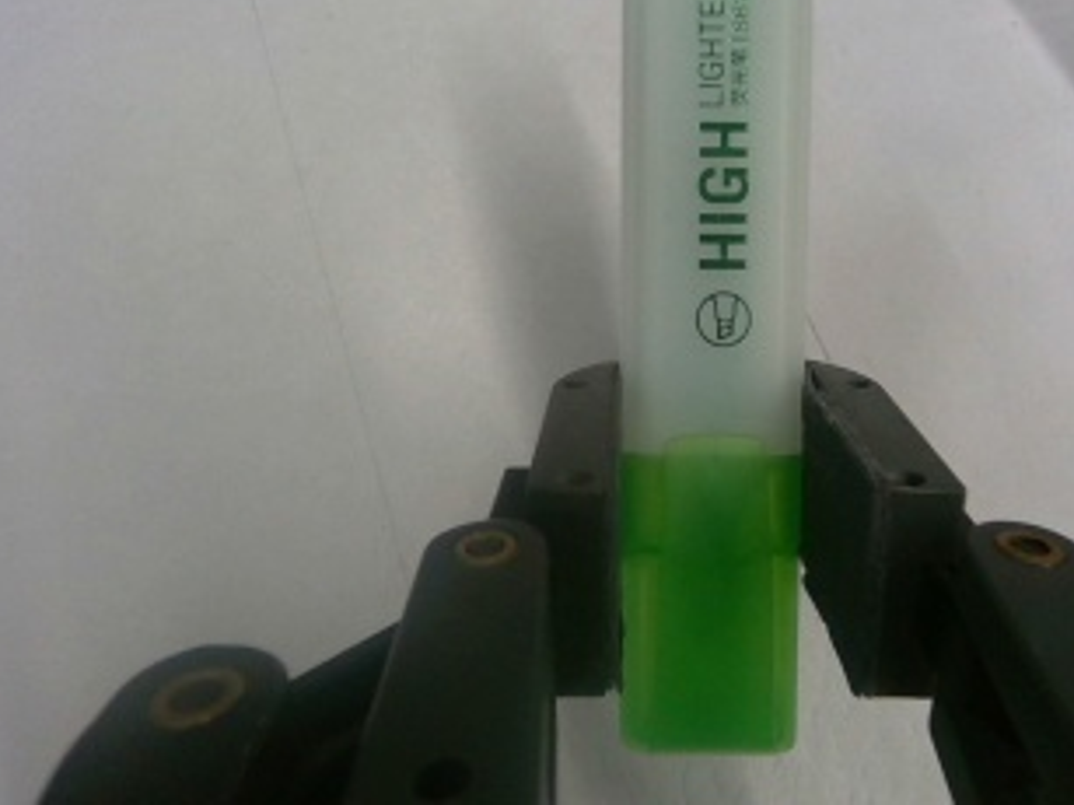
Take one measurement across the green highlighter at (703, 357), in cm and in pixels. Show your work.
Actual span ≈ 2.0 cm
Edge pixels: (622, 356), (801, 359)
Span in the image = √((801 − 622)² + (359 − 356)²) = 179 px
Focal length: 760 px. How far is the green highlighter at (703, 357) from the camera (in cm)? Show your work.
Depth = focal length × actual span / span in the image = 760 × 2.0 / 179 = 8.5 cm
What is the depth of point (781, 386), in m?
0.083
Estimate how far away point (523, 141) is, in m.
0.172
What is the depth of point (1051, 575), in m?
0.065
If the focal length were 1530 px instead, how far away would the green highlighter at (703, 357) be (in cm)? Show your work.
Depth = focal length × actual span / span in the image = 1530 × 2.0 / 179 = 17.1 cm
